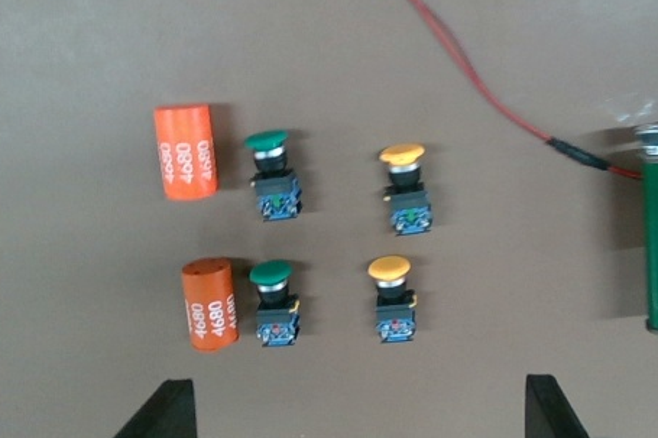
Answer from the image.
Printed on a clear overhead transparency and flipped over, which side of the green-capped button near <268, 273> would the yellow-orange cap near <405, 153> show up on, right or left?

left

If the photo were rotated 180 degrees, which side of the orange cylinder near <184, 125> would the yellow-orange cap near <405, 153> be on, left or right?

left

